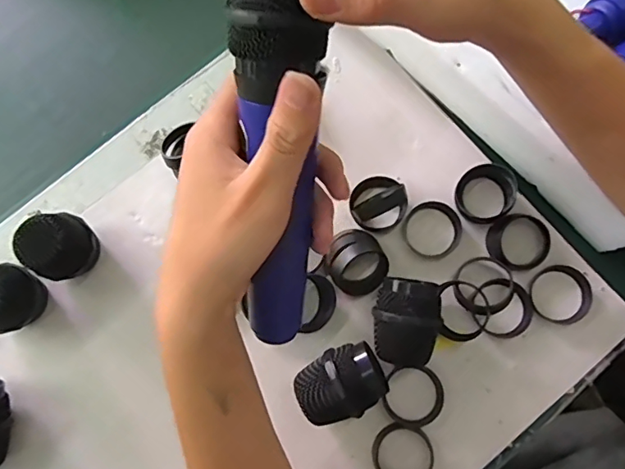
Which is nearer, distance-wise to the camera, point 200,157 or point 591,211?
point 200,157

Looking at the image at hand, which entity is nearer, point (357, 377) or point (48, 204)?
point (357, 377)

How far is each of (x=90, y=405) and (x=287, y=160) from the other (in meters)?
0.277

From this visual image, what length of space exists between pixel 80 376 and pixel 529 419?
33.7 cm

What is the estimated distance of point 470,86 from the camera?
371 millimetres

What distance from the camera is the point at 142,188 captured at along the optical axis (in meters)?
0.417

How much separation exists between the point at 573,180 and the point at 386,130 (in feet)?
0.477

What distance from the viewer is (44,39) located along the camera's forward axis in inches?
18.48

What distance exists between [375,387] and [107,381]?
0.203 m

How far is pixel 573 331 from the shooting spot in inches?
15.30

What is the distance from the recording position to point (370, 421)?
37.7 centimetres

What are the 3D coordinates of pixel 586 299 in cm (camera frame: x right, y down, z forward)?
(20.6, 4.9, 38.6)

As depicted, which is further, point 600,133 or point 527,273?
point 527,273

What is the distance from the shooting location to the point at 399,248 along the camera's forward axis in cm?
39.9

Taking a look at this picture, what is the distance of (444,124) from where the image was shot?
423mm

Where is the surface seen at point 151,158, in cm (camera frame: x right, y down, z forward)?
(-13.2, -6.2, 42.1)

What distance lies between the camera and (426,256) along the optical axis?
15.80 inches

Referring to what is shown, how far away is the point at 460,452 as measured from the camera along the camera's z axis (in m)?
0.374

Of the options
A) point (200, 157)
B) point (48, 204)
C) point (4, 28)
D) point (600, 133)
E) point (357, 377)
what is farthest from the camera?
point (4, 28)

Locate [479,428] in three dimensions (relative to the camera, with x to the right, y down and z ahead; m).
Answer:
(0.123, 0.143, 0.379)

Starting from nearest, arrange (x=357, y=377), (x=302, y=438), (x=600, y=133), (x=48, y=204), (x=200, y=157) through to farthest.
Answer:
(x=200, y=157), (x=600, y=133), (x=357, y=377), (x=302, y=438), (x=48, y=204)

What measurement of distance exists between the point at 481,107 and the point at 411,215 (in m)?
0.096

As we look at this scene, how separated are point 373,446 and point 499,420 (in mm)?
95
